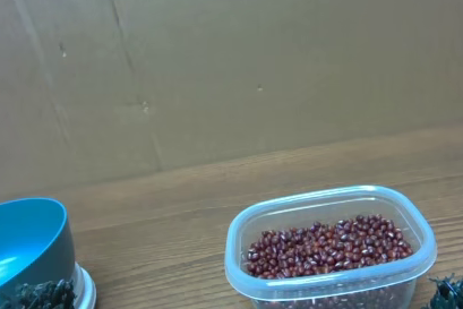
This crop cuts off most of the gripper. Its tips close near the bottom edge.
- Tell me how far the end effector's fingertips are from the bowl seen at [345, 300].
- 191 mm
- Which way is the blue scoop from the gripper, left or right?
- left
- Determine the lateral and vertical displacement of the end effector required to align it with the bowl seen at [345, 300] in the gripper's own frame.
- right: 65 mm, down: 126 mm
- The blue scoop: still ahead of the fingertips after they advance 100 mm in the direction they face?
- yes
